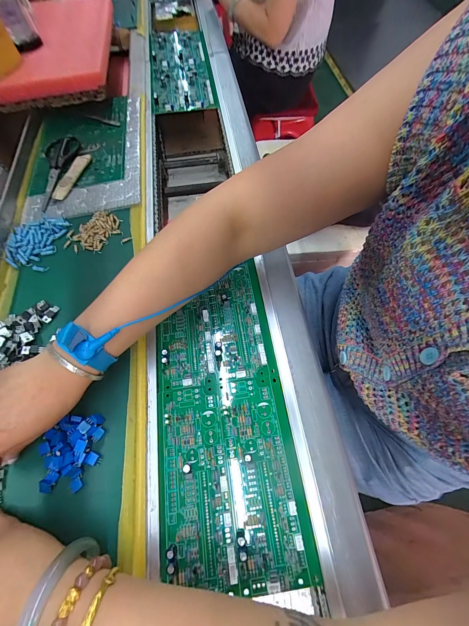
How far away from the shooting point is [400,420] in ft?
0.91

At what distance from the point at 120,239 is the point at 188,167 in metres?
0.30

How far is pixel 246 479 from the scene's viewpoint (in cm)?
26.5

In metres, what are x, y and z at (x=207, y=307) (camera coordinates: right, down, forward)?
(-0.035, -0.007, 0.348)

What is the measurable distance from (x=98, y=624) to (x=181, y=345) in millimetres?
220

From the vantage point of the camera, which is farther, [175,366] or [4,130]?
[4,130]

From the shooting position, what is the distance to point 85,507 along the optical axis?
0.25 m

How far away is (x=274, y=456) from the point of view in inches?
10.73

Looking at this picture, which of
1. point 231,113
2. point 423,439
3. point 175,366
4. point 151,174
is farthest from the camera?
point 231,113

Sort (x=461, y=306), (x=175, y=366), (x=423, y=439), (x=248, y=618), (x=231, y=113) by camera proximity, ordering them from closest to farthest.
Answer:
(x=248, y=618) → (x=461, y=306) → (x=423, y=439) → (x=175, y=366) → (x=231, y=113)

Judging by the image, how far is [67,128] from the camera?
0.48 meters

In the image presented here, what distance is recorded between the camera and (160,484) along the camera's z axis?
26.4 centimetres

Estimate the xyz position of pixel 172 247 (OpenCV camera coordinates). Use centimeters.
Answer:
(-6.0, -6.2, 25.9)

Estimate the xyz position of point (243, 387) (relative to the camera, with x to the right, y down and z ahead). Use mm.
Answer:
(10, 83, 304)

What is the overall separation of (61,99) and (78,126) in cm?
5.5

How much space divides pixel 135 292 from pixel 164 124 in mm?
513

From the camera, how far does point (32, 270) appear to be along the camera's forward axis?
1.213 ft

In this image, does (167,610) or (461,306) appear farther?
(461,306)

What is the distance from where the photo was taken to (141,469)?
26.0 cm

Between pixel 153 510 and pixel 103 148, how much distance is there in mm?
527

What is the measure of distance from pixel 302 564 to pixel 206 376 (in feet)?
0.61

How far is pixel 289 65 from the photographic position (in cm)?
87.1

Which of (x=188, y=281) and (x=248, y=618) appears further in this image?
(x=188, y=281)
